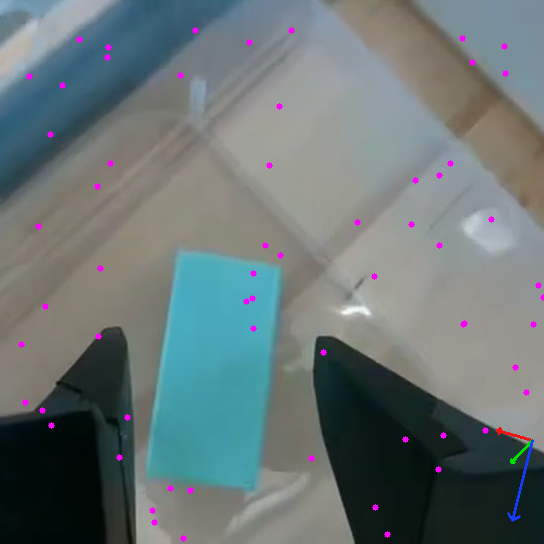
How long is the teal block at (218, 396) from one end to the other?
The estimate for the length of the teal block at (218, 396) is 60 millimeters.
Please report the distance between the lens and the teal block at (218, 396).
The teal block at (218, 396) lies at roughly 130 millimeters from the camera.
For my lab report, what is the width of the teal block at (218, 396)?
The teal block at (218, 396) has a width of 30 millimeters.
